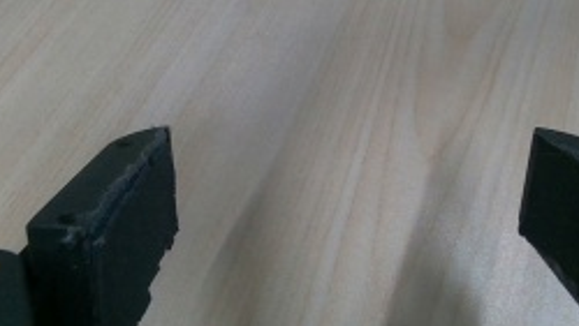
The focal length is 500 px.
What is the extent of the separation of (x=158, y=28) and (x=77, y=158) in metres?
0.048

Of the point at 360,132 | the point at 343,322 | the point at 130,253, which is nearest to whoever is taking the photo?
the point at 130,253

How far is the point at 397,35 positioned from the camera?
0.156 m

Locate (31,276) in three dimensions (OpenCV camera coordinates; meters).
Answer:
(-0.034, 0.015, 0.069)

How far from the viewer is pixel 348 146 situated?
0.457ft

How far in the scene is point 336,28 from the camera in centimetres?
15.8

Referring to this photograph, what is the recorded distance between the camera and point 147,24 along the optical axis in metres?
0.159

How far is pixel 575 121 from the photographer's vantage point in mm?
142

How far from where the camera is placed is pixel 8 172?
0.137 m

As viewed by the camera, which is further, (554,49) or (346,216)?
(554,49)

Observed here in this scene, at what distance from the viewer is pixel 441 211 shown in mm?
131

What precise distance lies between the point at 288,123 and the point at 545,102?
76mm

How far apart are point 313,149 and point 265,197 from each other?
1.9 cm

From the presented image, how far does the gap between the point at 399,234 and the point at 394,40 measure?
0.063m

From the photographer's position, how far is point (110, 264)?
0.237 ft

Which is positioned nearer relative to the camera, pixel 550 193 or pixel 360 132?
pixel 550 193

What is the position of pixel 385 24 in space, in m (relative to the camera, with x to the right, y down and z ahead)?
(0.031, -0.045, 0.158)

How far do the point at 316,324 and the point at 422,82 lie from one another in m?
0.076

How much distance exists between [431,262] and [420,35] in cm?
7.2

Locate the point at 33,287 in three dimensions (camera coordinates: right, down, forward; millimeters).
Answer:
(-34, 17, 69)

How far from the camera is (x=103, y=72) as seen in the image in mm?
151

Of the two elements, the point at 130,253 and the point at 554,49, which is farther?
the point at 554,49

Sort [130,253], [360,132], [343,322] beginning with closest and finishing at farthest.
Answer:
[130,253] < [343,322] < [360,132]
